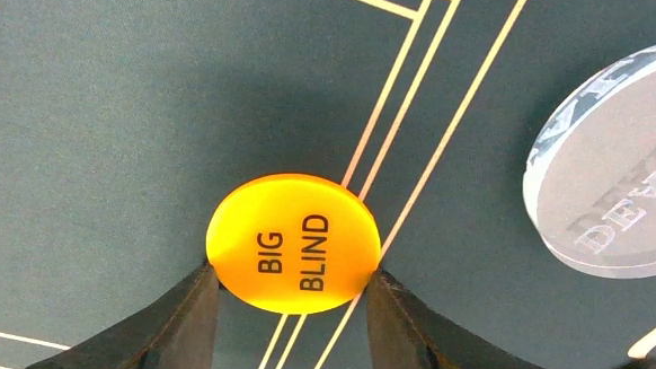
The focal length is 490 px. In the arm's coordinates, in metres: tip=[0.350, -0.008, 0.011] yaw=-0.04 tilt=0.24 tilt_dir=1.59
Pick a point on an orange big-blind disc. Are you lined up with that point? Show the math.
Orange big-blind disc: pixel (292, 240)
Going straight down, the gripper lands at: (290, 277)
Offset right in the image ~ 0.001 m
Offset up in the image ~ 0.018 m
Image right, in the arm's axes = (cos(yaw), sin(yaw)) = (cos(-0.04), sin(-0.04)) = (0.999, -0.040)
Image up, in the arm's axes = (-sin(yaw), cos(yaw)) = (0.040, 0.999)
Move = offset right * image right + offset up * image up = 0.001 * (0.999, -0.040) + 0.018 * (0.040, 0.999) = (0.002, 0.018) m
Goal = tip + move = (0.350, -0.008) + (0.002, 0.018) = (0.352, 0.010) m
Distance to move = sqrt(0.002**2 + 0.018**2) = 0.018 m
Lined up (within 0.02 m)? 0.018 < 0.02, so yes
